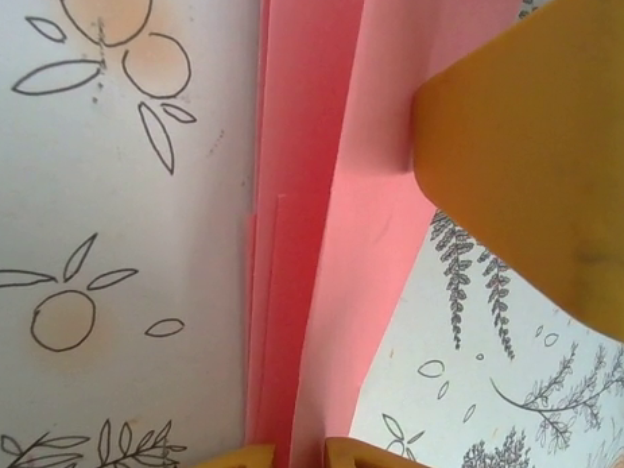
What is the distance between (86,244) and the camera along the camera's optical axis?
0.069 m

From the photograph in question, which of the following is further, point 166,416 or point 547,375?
point 547,375

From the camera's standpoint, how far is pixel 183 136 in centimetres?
7.7

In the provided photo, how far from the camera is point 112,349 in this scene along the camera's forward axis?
0.237ft

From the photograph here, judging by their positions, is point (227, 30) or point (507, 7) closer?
point (227, 30)

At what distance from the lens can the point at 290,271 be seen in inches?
3.46

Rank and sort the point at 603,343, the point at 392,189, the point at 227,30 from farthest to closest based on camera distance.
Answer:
the point at 603,343
the point at 392,189
the point at 227,30

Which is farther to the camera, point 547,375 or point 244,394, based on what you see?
point 547,375

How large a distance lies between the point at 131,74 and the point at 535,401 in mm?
147

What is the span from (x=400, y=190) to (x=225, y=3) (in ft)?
0.149

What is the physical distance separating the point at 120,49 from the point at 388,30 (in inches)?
1.76

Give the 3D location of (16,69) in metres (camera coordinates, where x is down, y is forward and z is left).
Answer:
(-0.019, 0.062, 0.035)

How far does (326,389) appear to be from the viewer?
0.315 feet

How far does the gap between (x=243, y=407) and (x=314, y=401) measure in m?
0.013

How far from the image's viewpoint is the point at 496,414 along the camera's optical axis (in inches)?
5.71

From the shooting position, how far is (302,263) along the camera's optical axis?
0.088 meters

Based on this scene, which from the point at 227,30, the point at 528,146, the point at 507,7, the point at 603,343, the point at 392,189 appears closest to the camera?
the point at 528,146

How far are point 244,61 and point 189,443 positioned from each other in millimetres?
60

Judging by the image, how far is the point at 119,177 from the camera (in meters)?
0.071

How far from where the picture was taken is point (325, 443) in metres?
0.087

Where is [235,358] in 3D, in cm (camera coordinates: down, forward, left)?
(2.0, 8.6, 1.3)

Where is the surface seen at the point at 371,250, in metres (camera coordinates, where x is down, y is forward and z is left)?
(0.003, 0.100, -0.011)
